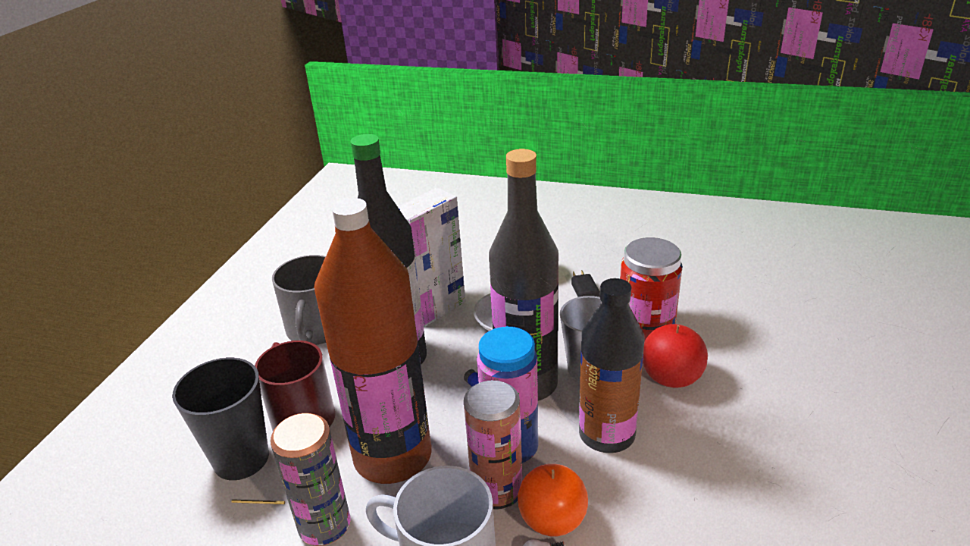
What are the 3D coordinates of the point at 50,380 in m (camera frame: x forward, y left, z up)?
(2.035, 1.206, -0.298)

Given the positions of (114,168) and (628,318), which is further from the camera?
(114,168)

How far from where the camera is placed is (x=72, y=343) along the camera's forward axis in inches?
85.28

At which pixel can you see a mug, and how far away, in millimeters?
[298,392], 795 millimeters

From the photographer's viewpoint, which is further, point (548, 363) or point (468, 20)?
point (468, 20)

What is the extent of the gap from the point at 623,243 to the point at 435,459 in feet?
1.650

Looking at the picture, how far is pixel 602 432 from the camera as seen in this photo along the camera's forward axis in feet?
2.566

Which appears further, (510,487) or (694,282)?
(694,282)

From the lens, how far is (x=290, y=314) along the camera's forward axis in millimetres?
953

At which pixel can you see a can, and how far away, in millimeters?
(495, 439), 682 millimeters

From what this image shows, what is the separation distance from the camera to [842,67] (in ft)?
9.122

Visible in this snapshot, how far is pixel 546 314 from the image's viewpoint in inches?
31.64

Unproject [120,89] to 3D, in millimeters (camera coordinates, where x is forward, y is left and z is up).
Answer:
(4028, 2004, 1005)

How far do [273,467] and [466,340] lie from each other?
0.293m

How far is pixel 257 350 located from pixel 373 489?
30.0 centimetres

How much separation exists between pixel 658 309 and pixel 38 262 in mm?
2427

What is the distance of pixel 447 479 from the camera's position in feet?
2.273

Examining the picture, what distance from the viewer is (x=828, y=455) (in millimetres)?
780

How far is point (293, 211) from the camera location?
4.221 feet
